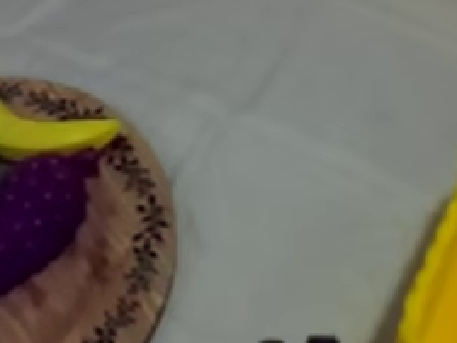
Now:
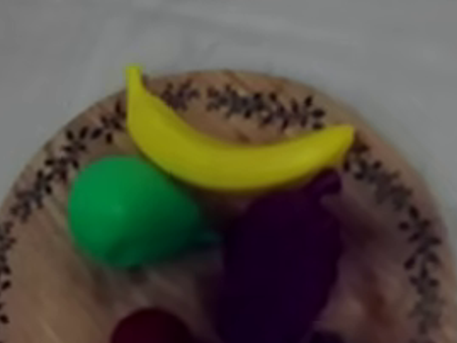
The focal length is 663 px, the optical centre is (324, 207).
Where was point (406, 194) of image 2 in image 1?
[150, 185]
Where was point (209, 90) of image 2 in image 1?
[30, 92]
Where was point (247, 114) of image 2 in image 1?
[50, 112]
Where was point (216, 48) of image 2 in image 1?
[47, 69]
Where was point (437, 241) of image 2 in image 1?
[164, 225]
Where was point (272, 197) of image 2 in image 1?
[39, 154]
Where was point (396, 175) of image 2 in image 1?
[146, 171]
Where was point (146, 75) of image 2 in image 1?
out of view
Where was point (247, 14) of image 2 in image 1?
[78, 52]
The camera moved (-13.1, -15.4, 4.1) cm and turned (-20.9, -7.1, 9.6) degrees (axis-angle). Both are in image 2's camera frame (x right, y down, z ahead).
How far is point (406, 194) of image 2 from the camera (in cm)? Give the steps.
Same point in image 1: (150, 185)
Lens distortion: too large to triangulate
Depth by eye: about 39.4 cm
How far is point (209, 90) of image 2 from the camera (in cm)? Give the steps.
Same point in image 1: (30, 92)
Lens distortion: too large to triangulate
Depth by eye: about 41.3 cm
